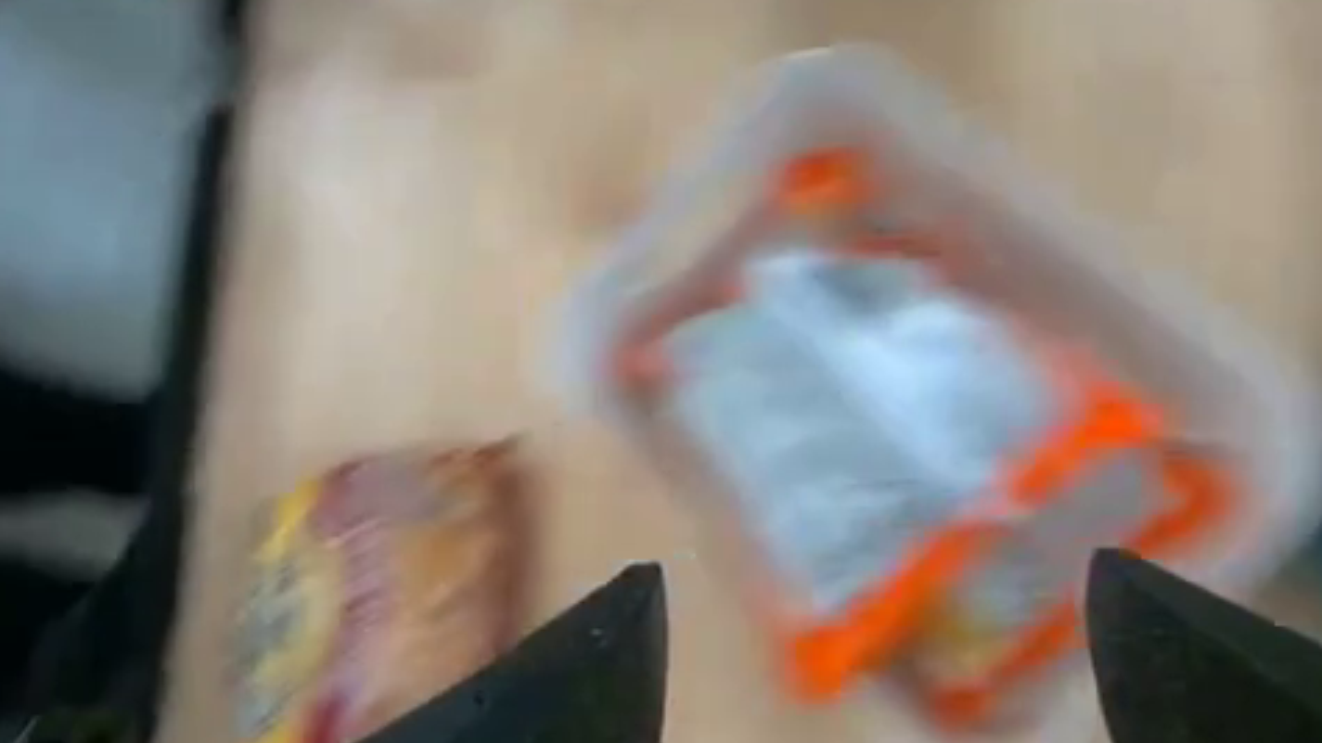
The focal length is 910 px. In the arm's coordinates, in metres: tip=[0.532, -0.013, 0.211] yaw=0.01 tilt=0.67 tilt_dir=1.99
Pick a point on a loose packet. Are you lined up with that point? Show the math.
Loose packet: pixel (385, 613)
Going straight down, the gripper lands at: (995, 659)
Error right in the image: about -0.227 m
Error up in the image: about 0.020 m
Image right, in the arm's axes = (cos(yaw), sin(yaw)) = (cos(0.01), sin(0.01)) = (1.000, 0.010)
Image up, in the arm's axes = (-sin(yaw), cos(yaw)) = (-0.010, 1.000)
Move = error right * image right + error up * image up = -0.227 * (1.000, 0.010) + 0.020 * (-0.010, 1.000) = (-0.227, 0.018) m
Goal = tip + move = (0.532, -0.013) + (-0.227, 0.018) = (0.305, 0.005) m
Length of the move = sqrt((-0.227)^2 + 0.018^2) = 0.228 m
Lined up (within 0.02 m)? 0.228 >= 0.02, so no
